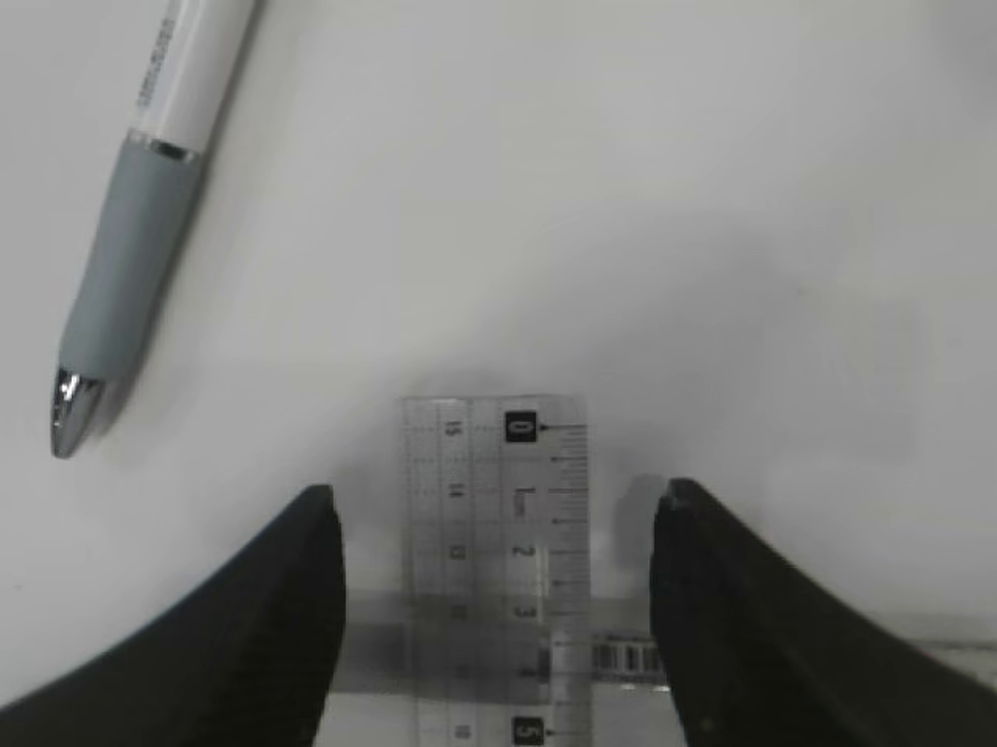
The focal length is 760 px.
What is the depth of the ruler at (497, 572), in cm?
12.7
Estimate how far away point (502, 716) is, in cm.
12.7
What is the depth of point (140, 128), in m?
0.119
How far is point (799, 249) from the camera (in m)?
0.124
